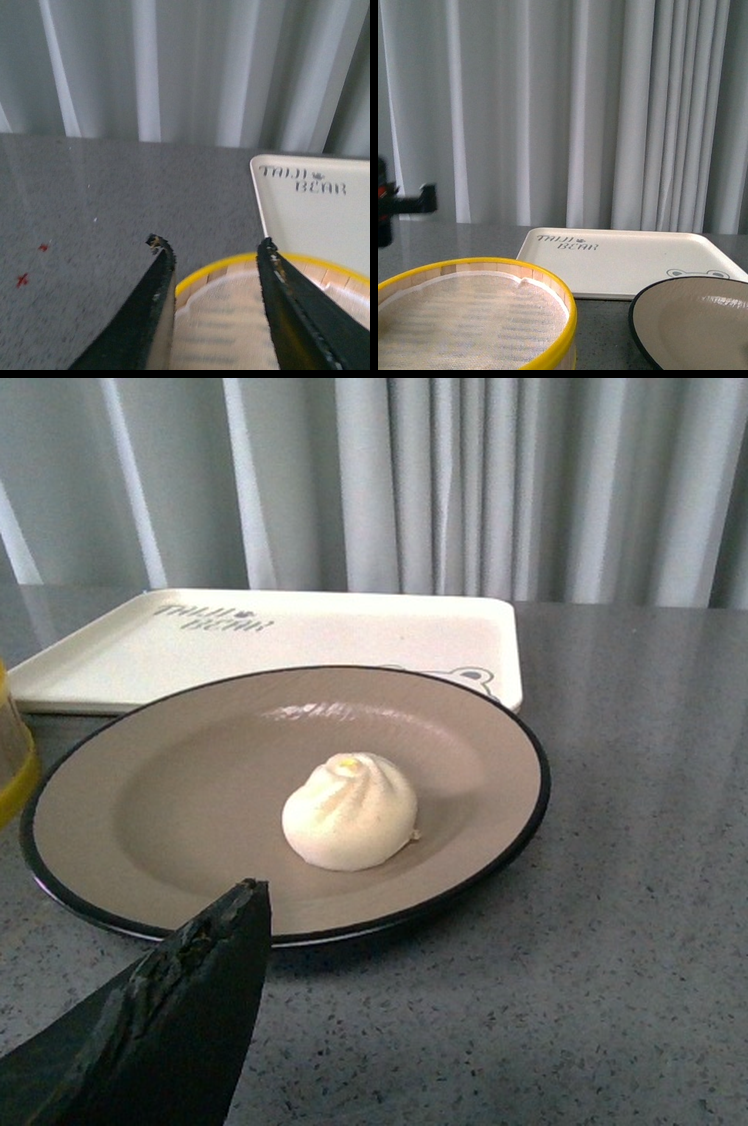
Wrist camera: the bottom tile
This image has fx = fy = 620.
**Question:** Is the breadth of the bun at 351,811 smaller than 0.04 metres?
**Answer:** no

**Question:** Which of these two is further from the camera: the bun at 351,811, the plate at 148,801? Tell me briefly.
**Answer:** It's the plate.

